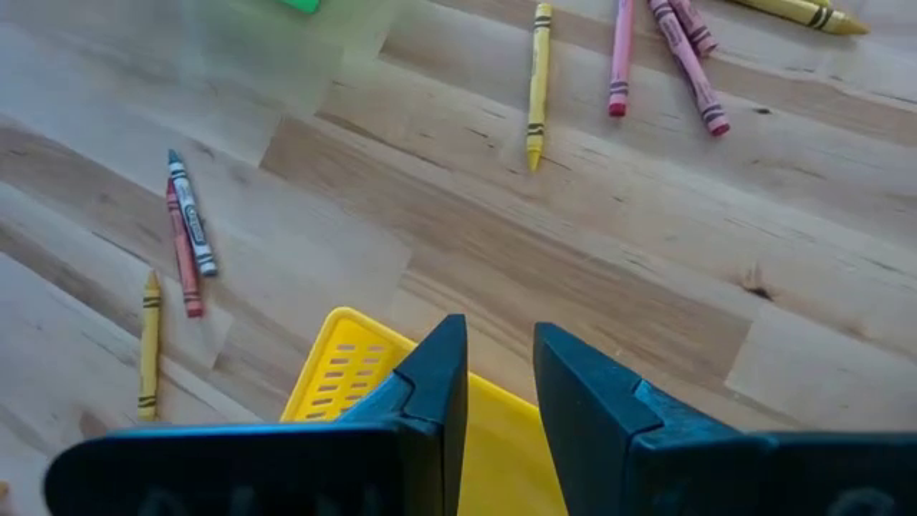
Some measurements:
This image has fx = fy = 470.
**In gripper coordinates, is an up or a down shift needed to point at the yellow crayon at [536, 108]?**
up

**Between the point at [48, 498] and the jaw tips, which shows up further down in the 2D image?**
the point at [48, 498]

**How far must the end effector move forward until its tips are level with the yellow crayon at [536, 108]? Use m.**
0.165m

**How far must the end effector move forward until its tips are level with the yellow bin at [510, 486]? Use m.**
0.082m

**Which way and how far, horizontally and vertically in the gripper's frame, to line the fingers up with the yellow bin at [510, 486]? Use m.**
right: 0.011m, then down: 0.133m

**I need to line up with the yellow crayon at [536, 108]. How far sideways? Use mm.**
right: 26mm

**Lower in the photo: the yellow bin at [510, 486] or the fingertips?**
the yellow bin at [510, 486]

